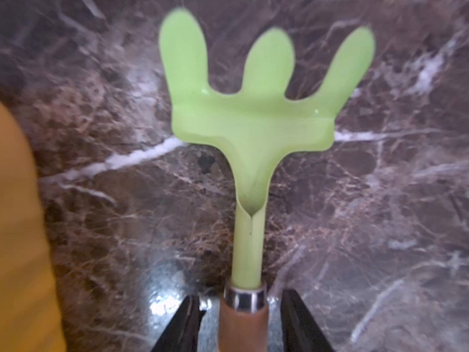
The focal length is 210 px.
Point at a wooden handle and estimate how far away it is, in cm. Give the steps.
Position in the image: (242, 327)
Edge pixels: (218, 337), (267, 341)
Apparent size = √((267 - 218)² + (341 - 337)²) = 49 px
True size ≈ 2.1 cm
Depth = focal length · true size / apparent size = 210 · 2.1 / 49 = 9.0 cm
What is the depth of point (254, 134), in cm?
9.3
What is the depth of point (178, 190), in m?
0.10
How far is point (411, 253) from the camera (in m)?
0.11
